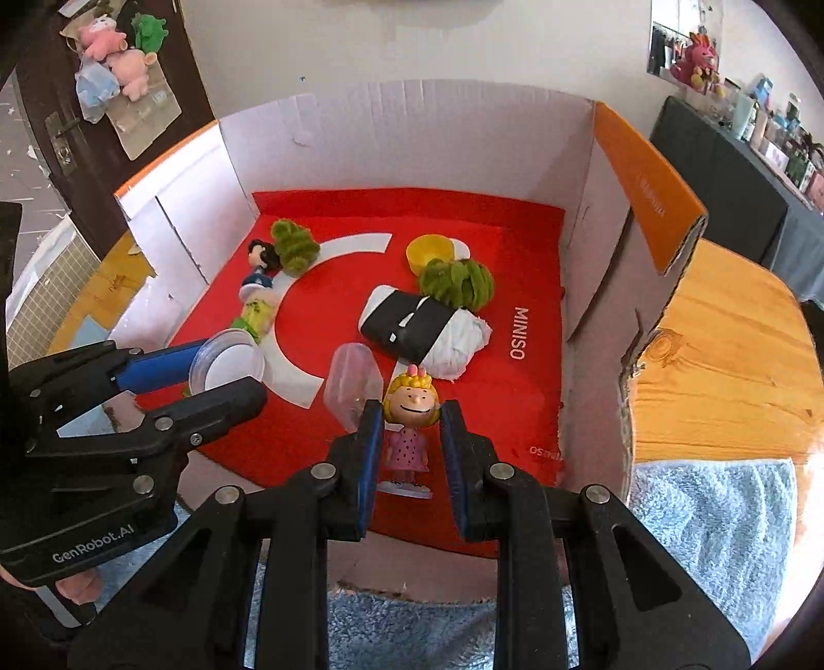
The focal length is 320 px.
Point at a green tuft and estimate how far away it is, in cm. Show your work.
Pixel: (464, 282)
Edge pixels: (426, 267), (492, 297)
Size in pixels = √((492 - 426)² + (297 - 267)²) = 72 px
Real size ≈ 3.8 cm
Depth = focal length × real size / size in pixels = 320 × 3.8 / 72 = 16.9 cm
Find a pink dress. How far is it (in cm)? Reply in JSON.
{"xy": [407, 445], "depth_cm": 11.0}
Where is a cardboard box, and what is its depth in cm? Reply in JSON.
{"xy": [504, 140], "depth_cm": 16.2}
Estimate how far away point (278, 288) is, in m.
0.21
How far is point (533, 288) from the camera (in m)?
0.18
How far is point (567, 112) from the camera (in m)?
0.13
